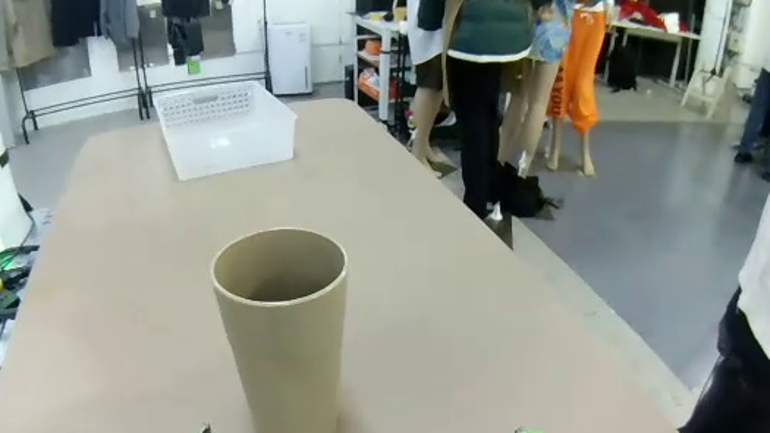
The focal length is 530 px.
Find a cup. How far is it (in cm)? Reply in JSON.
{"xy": [282, 339], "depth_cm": 30.8}
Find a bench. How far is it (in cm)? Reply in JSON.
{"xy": [477, 282], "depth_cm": 57.6}
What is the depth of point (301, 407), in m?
0.352
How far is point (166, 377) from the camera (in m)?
0.455
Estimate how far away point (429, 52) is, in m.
2.203
